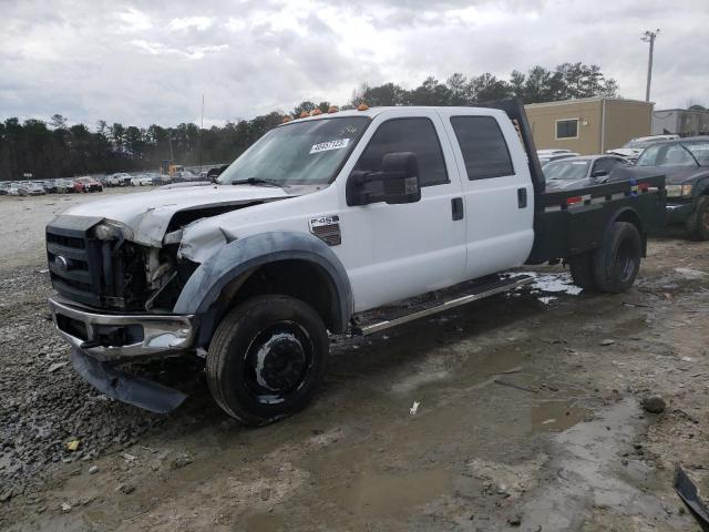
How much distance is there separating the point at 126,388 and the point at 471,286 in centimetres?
351

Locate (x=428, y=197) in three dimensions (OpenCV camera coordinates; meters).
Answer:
(0.59, -0.54, 4.71)

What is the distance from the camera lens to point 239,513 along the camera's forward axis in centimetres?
290

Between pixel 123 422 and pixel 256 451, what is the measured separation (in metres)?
1.09

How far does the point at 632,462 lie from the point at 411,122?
2.95m

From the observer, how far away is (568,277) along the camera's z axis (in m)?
7.91

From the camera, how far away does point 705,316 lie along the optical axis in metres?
5.81

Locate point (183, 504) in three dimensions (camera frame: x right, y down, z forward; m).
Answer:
(-0.87, 1.22, 3.01)

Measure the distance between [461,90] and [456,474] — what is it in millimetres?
71219

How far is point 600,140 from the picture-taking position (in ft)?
121

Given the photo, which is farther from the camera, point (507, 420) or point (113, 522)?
point (507, 420)

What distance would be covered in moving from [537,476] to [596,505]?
13.5 inches

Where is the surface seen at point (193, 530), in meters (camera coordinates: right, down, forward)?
(-0.76, 1.25, 2.79)

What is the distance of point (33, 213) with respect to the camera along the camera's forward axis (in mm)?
25438

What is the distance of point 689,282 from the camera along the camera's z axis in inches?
287

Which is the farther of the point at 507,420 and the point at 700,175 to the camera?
the point at 700,175

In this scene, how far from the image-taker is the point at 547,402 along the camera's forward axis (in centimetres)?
400

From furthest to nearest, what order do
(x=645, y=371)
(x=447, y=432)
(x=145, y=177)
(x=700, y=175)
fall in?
(x=145, y=177) > (x=700, y=175) > (x=645, y=371) > (x=447, y=432)

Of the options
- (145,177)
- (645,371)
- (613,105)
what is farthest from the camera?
(145,177)

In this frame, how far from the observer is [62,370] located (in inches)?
193

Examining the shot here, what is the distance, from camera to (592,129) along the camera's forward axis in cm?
3734

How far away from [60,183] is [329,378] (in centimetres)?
6066

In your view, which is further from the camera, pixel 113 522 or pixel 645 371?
pixel 645 371
